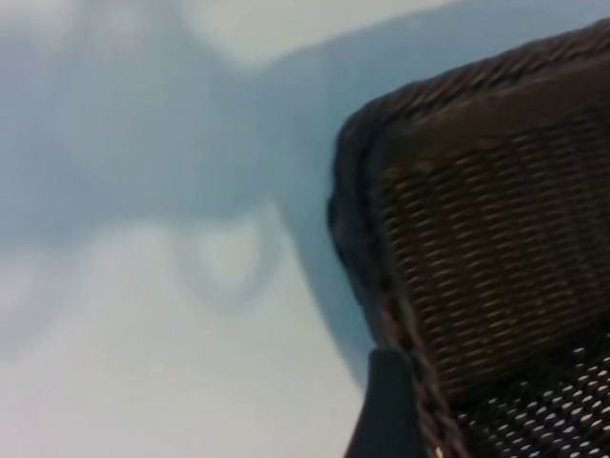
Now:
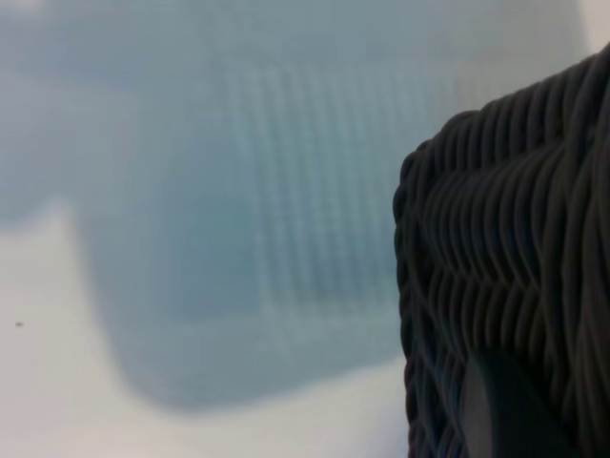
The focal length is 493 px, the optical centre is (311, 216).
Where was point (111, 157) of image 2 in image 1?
[294, 64]
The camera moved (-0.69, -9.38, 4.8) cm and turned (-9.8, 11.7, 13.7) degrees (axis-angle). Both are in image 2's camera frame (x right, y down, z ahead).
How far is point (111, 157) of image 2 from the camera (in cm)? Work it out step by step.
Same point in image 1: (294, 64)
Lens distortion: small
Corrected for the turn = (294, 64) rotated by (9.8, -11.7, -13.7) degrees = (136, -19)
Disparity in y = -19 − 157 = -176 px
Pixels from centre = -19 − 216 = -235 px
Depth = (focal length × move down − pixels from centre × move ahead) ÷ disparity = (493 × (-9.38) − (-235) × 4.8) ÷ (-176) = (-4624.34 − (-1128)) ÷ (-176) = -3496.34 ÷ (-176) = 19.9 cm
